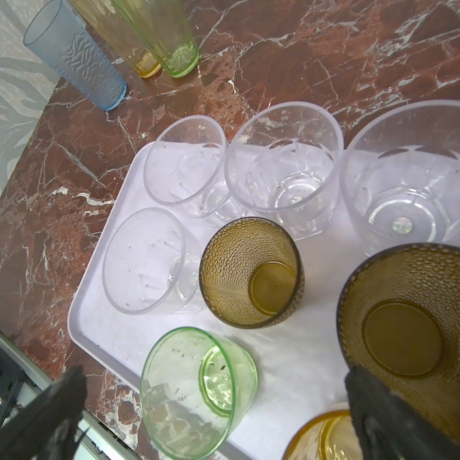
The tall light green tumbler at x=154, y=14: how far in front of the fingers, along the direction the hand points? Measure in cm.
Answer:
35.7
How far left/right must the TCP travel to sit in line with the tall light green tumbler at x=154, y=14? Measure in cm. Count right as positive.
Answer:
-7.0
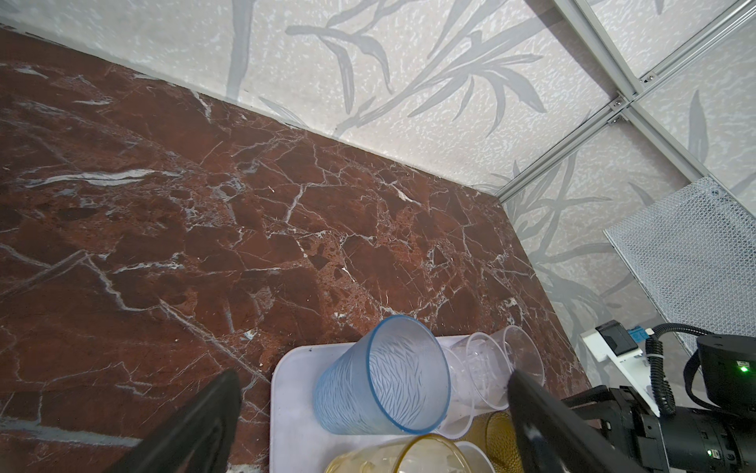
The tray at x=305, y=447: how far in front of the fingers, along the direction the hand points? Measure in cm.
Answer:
9.0
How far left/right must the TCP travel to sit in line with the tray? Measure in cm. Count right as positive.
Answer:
-7.0
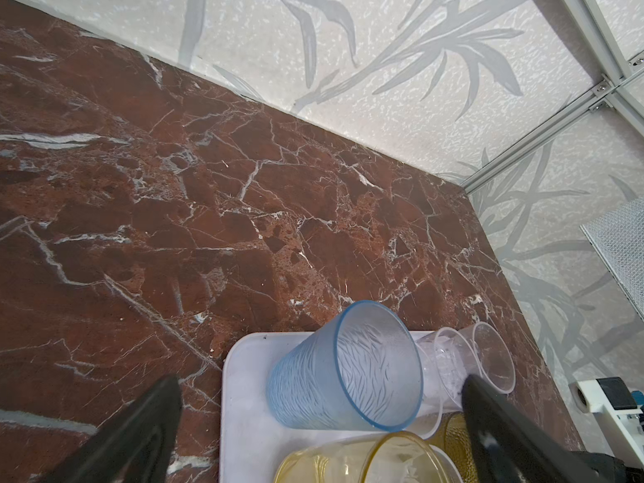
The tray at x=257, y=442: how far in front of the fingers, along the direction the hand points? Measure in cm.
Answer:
9.0
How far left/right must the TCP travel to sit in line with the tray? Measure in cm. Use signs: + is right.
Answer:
-6.0
